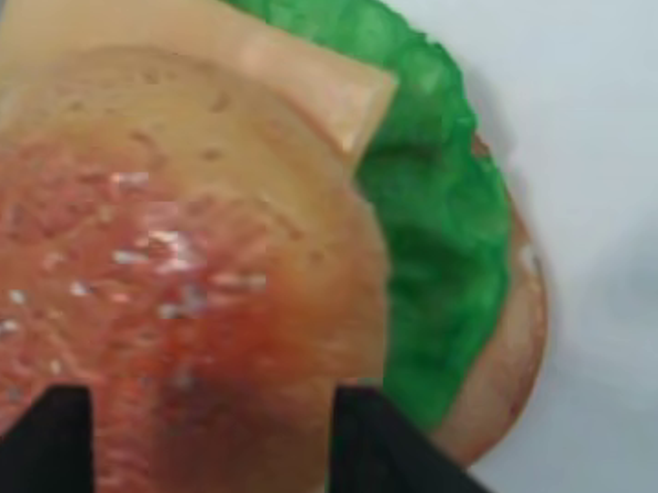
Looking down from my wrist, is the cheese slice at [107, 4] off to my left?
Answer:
Yes.
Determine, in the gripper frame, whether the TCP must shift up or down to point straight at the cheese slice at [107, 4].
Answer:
Up.
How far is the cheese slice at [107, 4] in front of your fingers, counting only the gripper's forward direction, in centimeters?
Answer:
Around 8 cm.
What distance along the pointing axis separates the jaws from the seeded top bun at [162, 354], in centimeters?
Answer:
Around 1 cm.
